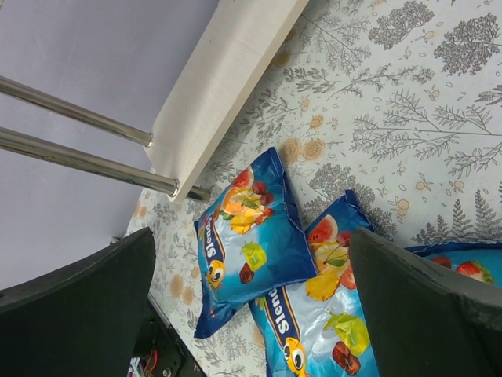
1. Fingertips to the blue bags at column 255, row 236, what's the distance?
0.27 m
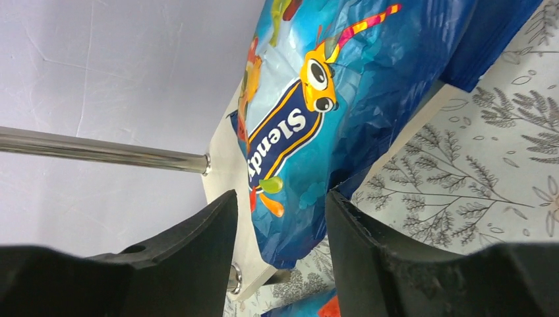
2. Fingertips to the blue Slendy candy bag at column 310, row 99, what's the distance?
0.05 m
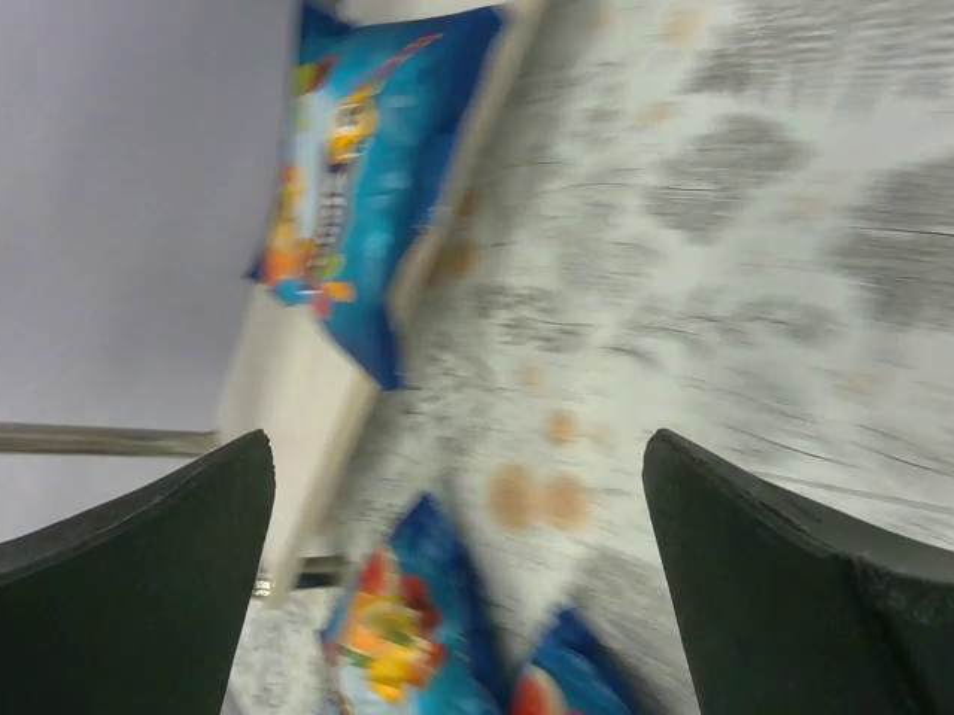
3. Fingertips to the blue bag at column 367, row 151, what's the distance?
0.22 m
